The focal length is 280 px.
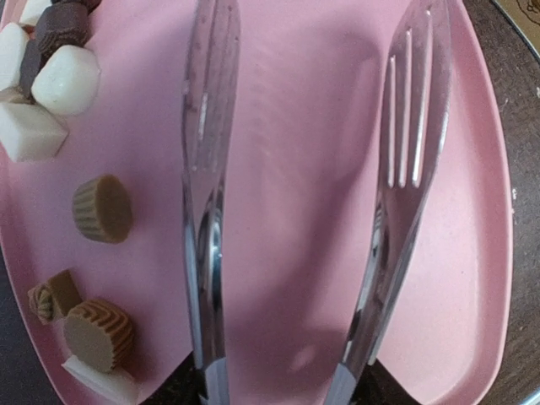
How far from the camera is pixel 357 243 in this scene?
0.306 feet

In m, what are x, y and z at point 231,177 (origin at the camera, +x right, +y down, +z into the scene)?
(-0.015, -0.011, 0.095)

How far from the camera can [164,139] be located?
96 millimetres

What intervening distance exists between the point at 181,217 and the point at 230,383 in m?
0.072

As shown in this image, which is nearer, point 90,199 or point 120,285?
point 90,199

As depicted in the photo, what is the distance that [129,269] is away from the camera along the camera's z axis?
102 mm

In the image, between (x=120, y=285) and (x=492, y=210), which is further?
(x=120, y=285)

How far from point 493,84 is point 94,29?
0.571ft

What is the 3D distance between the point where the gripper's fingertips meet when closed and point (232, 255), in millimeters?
41

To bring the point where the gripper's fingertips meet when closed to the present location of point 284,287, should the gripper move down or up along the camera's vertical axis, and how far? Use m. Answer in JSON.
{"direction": "up", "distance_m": 0.026}

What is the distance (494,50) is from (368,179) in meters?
0.084

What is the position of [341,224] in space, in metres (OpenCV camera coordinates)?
(0.021, 0.005, 0.093)

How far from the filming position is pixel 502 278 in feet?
0.262

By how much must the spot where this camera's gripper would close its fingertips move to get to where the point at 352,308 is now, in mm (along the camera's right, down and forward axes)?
(26, -18, 2)

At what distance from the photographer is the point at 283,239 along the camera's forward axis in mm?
95

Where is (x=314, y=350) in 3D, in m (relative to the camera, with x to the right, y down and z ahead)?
(0.014, 0.053, 0.098)

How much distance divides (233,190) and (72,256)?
3.26 inches

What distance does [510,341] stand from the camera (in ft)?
0.306

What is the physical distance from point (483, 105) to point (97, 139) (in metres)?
0.147

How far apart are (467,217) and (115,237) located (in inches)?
4.98

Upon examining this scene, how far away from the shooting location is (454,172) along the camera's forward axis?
87 millimetres

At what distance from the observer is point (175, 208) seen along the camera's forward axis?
0.098 meters

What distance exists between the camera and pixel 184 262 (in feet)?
0.327

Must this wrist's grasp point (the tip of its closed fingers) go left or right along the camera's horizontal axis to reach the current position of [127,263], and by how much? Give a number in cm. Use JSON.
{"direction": "left", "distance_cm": 6.1}
